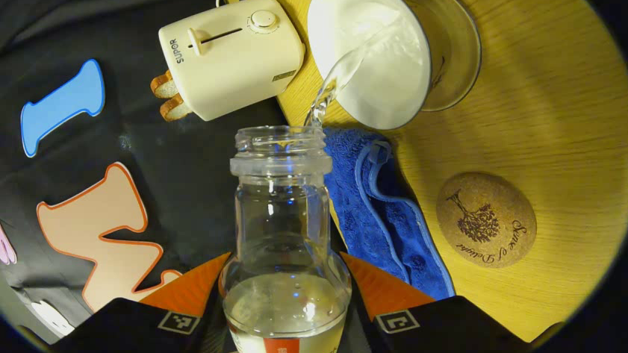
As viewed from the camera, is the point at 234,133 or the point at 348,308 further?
the point at 234,133

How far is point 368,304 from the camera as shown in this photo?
8.2 cm

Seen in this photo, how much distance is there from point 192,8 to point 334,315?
1.934ft

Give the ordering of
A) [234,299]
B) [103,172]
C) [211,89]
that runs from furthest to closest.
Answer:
[103,172]
[211,89]
[234,299]

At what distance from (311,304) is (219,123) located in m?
0.415

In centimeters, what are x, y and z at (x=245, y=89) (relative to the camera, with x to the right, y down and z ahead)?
(-9.0, -13.2, 28.7)

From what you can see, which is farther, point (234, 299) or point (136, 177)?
point (136, 177)

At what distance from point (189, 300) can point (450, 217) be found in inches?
9.20

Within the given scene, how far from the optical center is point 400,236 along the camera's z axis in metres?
0.293

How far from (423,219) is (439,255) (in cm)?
6.2

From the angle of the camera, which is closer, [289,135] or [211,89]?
[289,135]

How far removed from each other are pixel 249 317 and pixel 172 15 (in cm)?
57.0

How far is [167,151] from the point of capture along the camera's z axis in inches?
14.92

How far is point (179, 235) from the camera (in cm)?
39.0

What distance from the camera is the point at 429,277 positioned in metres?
0.276

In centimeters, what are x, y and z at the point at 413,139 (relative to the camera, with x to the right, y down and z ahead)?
(9.6, -3.9, 21.3)

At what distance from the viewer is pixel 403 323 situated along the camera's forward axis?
0.064 metres

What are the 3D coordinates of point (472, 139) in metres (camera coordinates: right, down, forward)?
(0.125, -0.029, 0.156)

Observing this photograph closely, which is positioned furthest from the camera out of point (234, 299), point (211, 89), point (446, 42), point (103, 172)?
point (103, 172)

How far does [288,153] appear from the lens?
0.084 metres

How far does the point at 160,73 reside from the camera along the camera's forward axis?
0.363 meters

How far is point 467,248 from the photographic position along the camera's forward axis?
0.203 meters

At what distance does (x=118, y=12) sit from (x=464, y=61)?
25.28 inches
